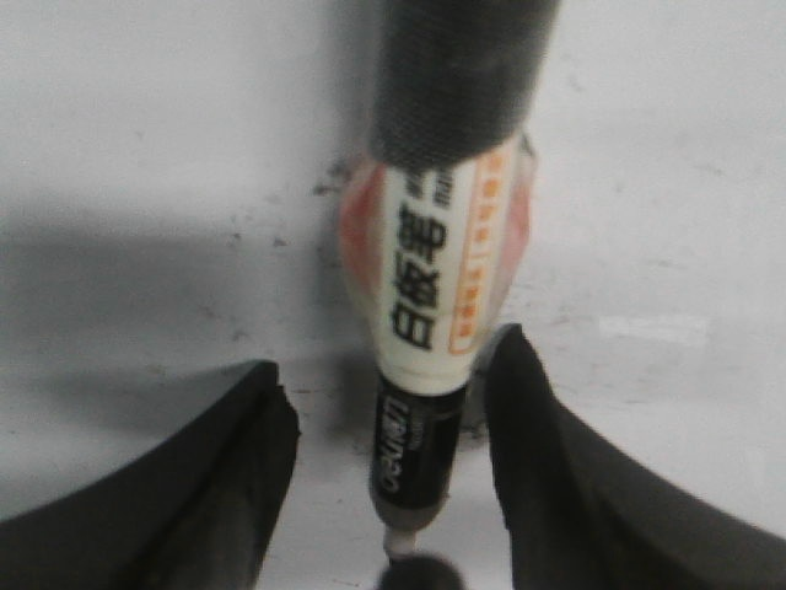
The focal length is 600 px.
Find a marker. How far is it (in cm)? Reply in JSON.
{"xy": [435, 208], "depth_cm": 7.7}
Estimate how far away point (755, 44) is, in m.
0.085
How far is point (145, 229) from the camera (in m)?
0.105
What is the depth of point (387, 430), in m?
0.100
